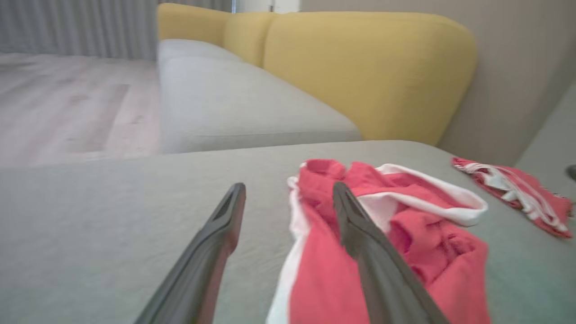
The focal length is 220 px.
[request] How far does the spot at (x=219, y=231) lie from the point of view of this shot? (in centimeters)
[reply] 7.7 centimeters.
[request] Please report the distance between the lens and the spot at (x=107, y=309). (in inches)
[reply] 5.2 inches.
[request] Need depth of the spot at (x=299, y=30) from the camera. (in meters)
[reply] 1.044 meters.
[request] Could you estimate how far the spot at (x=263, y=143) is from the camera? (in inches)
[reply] 21.0 inches.
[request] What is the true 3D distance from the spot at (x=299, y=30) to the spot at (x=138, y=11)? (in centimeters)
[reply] 269.4 centimeters.
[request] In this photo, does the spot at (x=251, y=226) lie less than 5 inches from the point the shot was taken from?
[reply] No.
